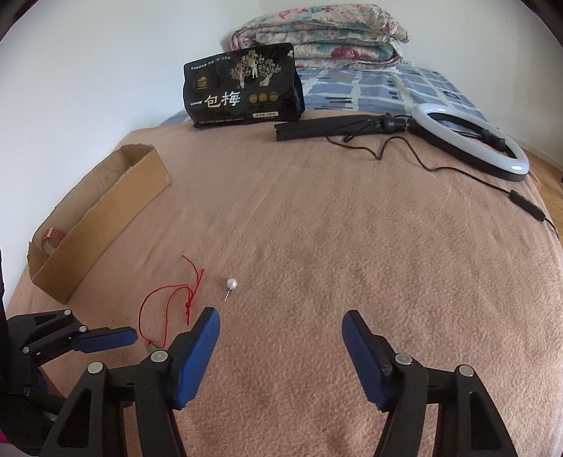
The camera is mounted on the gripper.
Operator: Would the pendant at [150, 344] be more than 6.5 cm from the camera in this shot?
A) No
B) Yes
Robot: B
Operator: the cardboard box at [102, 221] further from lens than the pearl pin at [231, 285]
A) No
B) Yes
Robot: B
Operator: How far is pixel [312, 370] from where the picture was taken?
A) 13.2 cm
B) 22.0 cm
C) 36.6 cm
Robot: A
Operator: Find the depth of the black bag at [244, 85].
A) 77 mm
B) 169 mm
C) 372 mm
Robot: C
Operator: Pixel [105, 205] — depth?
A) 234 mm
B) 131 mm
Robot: A
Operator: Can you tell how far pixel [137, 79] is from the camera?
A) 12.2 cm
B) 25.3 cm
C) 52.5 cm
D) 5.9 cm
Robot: C
